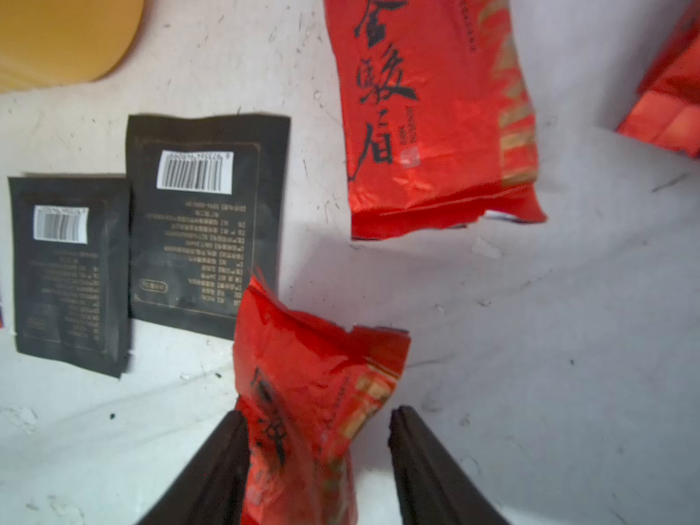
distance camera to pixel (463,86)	8.8 cm.
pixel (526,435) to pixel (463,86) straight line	10.8 cm.
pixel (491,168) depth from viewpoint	8.9 cm.
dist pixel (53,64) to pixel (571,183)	20.2 cm.
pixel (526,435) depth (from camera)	11.0 cm.
